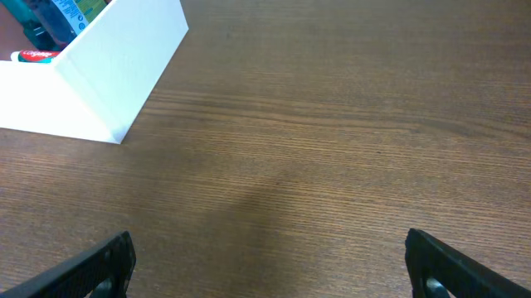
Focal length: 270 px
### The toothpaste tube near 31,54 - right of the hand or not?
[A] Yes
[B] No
B

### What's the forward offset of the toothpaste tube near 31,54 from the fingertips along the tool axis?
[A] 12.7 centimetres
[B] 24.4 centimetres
B

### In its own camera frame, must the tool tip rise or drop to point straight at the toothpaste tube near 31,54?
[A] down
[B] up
B

